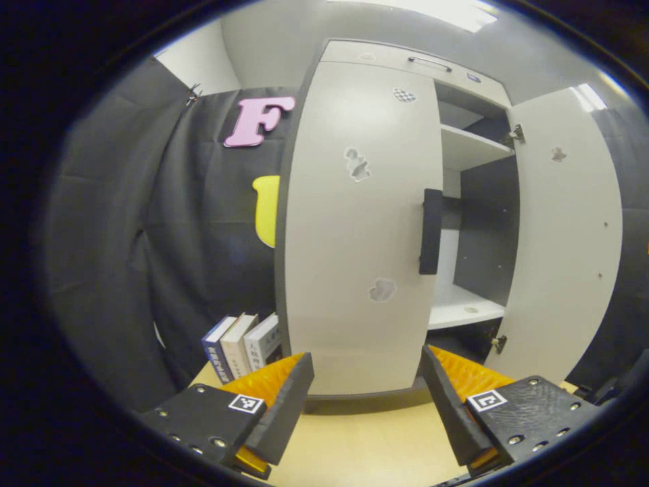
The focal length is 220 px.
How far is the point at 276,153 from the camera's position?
773mm

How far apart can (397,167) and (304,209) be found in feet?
0.563

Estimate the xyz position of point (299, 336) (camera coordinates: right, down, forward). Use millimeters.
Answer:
(-51, 184, 348)

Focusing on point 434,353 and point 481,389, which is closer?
point 481,389

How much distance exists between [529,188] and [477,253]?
11.08 inches

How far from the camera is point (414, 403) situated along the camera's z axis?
40.3cm

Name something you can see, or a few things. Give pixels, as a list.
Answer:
- table (365, 439)

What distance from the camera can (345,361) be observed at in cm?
35.7

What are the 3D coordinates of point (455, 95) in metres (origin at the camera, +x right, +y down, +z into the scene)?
(0.297, -0.429, 0.338)

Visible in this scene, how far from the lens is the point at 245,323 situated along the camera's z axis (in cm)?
47.3

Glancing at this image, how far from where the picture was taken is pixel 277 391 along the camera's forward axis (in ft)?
0.299

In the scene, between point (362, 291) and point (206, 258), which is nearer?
point (362, 291)

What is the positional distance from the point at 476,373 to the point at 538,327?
444mm

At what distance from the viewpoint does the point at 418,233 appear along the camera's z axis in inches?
13.22

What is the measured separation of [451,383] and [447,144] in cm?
54.8

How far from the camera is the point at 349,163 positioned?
32.4 cm

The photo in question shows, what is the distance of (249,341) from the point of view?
400mm

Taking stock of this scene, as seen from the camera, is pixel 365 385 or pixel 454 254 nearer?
pixel 365 385
